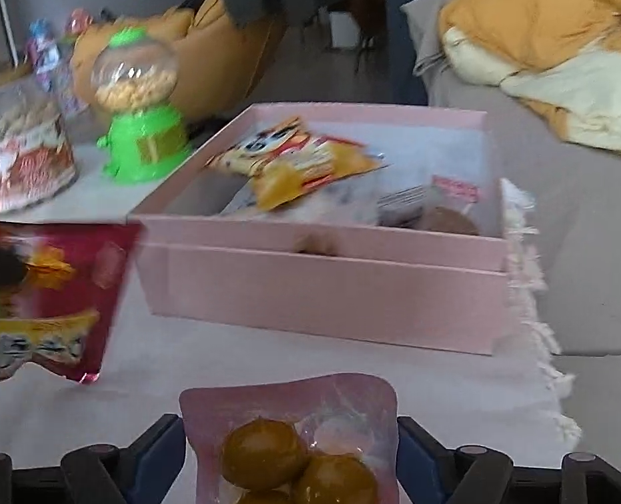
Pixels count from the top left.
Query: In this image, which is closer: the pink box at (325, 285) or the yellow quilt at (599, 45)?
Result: The pink box.
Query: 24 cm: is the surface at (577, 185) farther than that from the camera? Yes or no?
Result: Yes.
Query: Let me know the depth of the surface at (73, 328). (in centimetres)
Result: About 20.6 cm.
